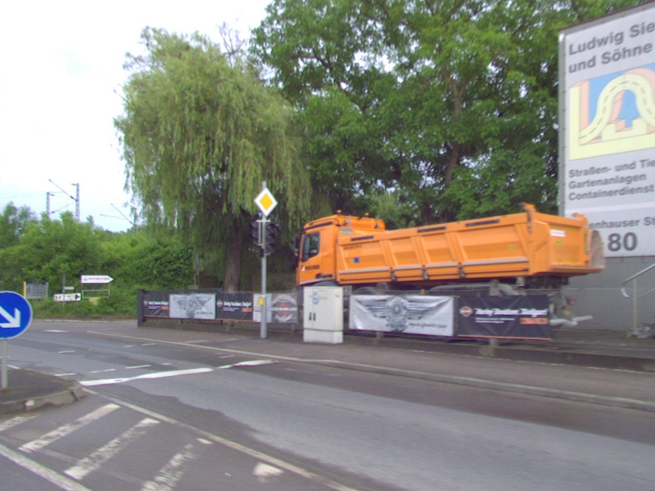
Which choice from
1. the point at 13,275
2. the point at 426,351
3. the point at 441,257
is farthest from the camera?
the point at 13,275

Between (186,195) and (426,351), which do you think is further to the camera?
(186,195)

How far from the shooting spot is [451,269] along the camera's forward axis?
12.6 m

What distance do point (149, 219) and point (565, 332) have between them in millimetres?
19129

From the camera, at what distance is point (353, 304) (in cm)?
1327

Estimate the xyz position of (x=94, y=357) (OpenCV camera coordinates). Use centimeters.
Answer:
(-548, 258, 1324)

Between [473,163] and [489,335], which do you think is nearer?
[489,335]

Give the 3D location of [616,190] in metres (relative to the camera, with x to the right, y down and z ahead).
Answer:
(7.43, -1.37, 13.95)

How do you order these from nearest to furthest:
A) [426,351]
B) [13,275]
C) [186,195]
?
[426,351] < [186,195] < [13,275]

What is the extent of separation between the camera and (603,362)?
356 inches

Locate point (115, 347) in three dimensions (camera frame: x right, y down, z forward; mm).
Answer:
(-5823, 2735, 15455)

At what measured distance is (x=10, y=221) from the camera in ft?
134

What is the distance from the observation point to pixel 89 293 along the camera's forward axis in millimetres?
38411

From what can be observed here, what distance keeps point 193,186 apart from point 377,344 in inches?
499

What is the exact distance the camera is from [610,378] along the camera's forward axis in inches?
321

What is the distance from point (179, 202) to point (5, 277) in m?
25.2

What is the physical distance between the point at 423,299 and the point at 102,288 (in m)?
33.2

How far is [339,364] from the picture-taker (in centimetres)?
1053

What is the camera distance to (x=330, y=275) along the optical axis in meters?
15.8

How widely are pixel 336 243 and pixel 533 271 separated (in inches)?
243

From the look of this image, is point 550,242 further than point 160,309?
No

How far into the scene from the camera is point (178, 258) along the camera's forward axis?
4178 cm

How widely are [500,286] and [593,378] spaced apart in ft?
9.49
